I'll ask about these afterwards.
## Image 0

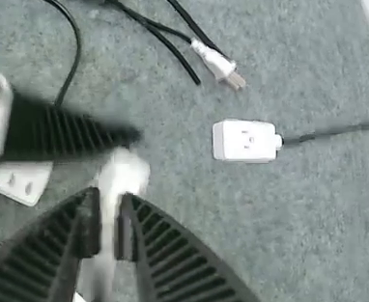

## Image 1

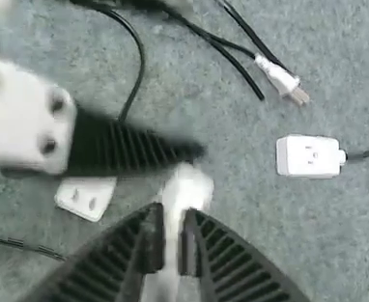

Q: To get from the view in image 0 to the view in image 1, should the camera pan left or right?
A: left
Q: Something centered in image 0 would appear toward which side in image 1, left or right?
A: right
